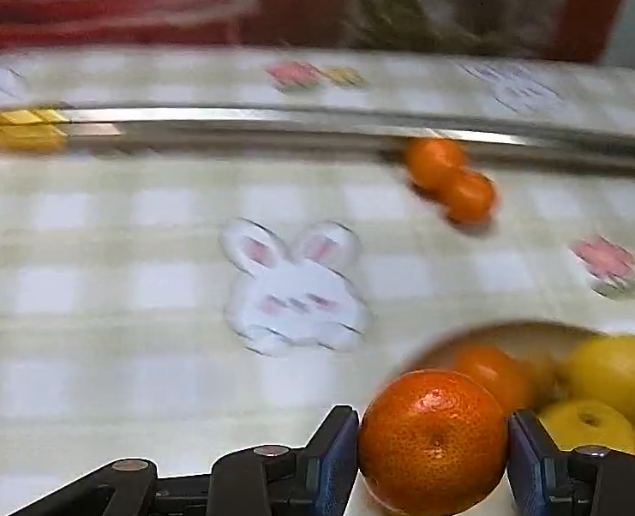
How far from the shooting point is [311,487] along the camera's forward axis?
0.339ft

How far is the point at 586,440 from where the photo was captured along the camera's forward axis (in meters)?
0.214

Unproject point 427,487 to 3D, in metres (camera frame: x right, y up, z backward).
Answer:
(0.022, -0.049, -0.129)

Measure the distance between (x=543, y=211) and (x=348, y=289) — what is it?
6.28 inches

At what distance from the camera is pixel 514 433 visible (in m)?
0.131

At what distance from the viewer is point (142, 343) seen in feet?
0.996

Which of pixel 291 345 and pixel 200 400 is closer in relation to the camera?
pixel 200 400

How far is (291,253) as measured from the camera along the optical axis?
35.9 cm

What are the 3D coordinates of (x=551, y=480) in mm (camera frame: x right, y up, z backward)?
(40, -39, -101)

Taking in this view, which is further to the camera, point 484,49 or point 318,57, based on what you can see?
point 484,49

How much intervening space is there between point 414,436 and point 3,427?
8.41 inches

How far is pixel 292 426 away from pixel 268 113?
21.2 centimetres

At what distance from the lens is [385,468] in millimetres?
133

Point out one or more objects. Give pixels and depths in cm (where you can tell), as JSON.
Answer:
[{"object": "long metal fruit-picker pole", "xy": [271, 124], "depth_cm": 40.8}, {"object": "white bowl", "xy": [442, 356]}, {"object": "table", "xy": [56, 309], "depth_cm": 31.1}]

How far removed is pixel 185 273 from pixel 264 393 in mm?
84

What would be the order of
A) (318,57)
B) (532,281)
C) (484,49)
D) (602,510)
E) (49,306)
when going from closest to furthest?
(602,510) < (49,306) < (532,281) < (318,57) < (484,49)

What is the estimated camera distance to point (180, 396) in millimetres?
286

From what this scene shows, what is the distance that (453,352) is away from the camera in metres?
0.290
